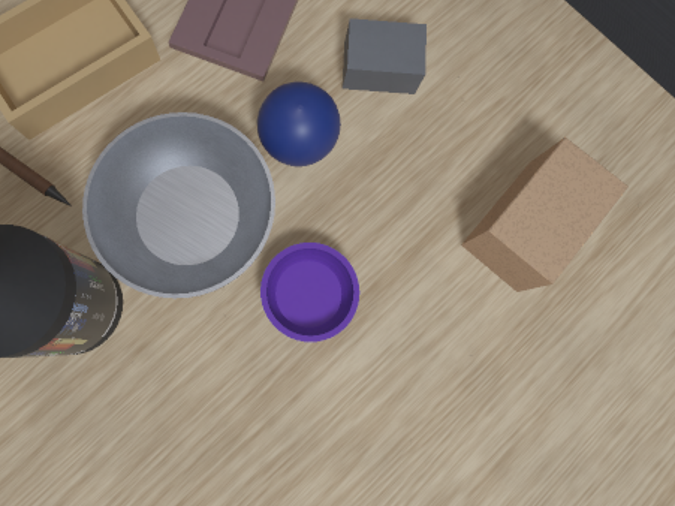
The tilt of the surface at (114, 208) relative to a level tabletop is 49 deg.
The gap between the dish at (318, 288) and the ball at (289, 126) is 5.2 cm.
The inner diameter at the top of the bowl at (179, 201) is 11.5 cm.
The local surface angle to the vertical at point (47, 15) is 1 deg.
